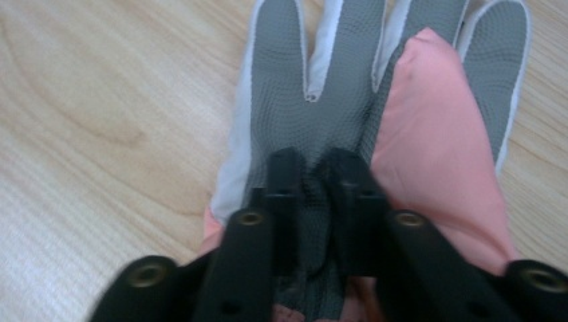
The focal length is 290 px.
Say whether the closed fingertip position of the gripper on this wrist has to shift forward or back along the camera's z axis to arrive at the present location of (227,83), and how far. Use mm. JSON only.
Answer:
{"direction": "forward", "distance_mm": 20}

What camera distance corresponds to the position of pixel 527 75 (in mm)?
151

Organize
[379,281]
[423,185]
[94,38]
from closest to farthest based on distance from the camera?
1. [379,281]
2. [423,185]
3. [94,38]

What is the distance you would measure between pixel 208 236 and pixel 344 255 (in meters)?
0.046

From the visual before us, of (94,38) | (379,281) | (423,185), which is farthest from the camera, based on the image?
(94,38)

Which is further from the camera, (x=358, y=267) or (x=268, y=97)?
(x=268, y=97)

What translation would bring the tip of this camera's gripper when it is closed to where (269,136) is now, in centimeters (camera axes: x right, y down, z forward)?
(-1.3, -1.5, -1.4)

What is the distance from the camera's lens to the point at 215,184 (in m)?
0.110

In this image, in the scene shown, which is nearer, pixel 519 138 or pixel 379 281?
pixel 379 281

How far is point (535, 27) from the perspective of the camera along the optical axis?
0.164m

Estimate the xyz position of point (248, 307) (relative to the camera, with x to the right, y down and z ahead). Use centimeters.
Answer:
(-0.6, 2.4, 4.8)

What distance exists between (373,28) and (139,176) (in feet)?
0.356

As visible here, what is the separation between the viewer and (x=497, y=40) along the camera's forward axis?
0.112m

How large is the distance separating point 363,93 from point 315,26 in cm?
5.5

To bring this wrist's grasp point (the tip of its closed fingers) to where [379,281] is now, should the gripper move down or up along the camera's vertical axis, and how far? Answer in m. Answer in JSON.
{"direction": "down", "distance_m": 0.024}

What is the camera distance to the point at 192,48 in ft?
0.447

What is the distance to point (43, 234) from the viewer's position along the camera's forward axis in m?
0.105

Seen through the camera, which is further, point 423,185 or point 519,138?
point 519,138

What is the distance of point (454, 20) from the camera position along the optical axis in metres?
0.112

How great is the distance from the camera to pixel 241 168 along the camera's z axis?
0.095 metres

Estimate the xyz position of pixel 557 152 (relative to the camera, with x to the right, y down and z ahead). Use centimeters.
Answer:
(13.1, -0.4, 13.9)

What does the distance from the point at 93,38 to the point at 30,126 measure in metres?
0.048

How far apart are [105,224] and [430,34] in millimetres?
140

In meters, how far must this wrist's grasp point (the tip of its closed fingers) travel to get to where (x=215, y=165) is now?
0.037

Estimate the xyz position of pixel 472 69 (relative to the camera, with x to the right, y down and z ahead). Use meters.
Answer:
(0.074, -0.036, 0.113)

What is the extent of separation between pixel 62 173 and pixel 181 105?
53 mm

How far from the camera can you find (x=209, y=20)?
0.143 m
